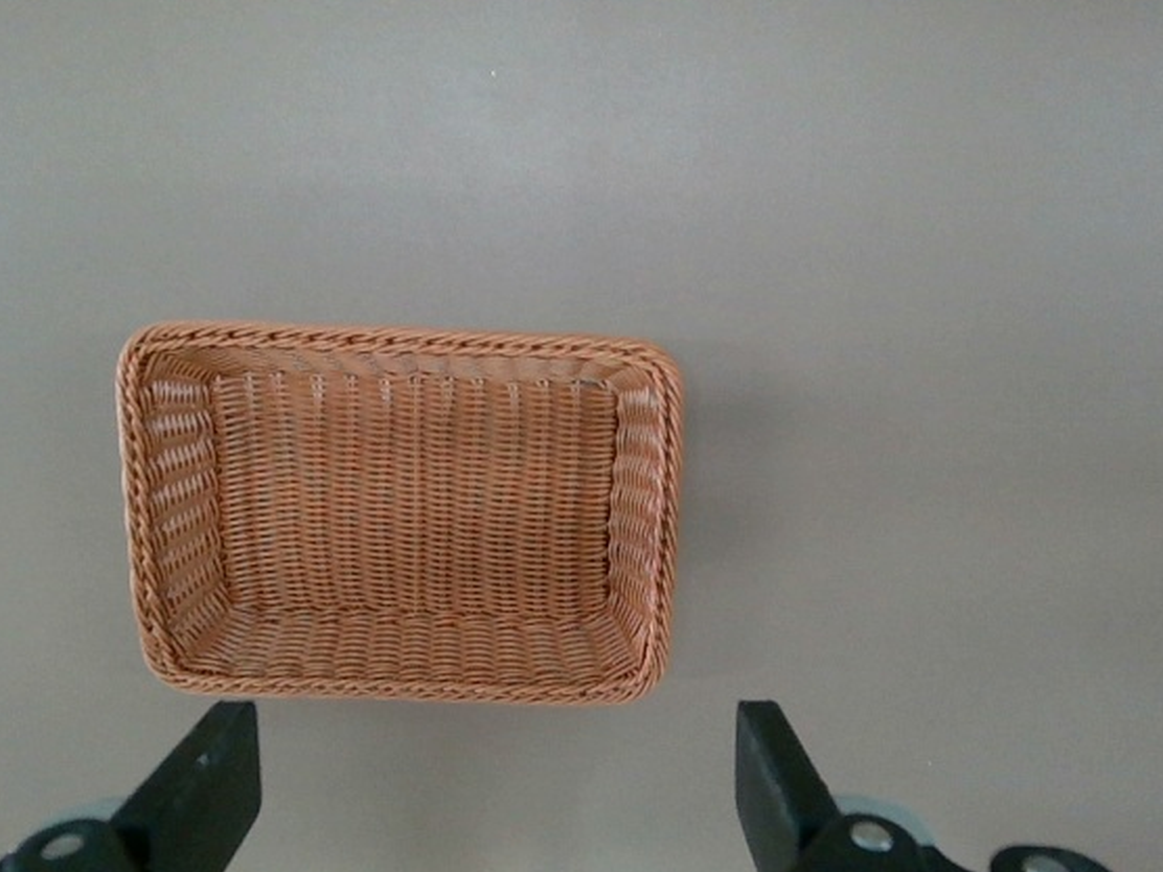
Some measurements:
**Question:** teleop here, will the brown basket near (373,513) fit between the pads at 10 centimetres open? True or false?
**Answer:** false

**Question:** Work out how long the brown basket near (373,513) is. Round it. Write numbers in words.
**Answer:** thirty-four centimetres

